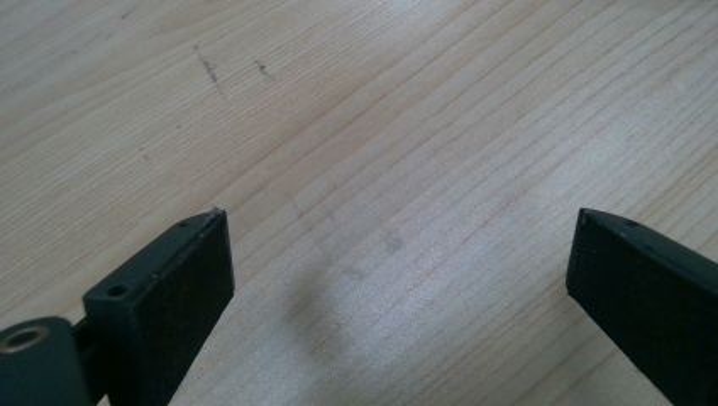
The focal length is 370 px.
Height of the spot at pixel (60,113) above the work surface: 0.0 cm
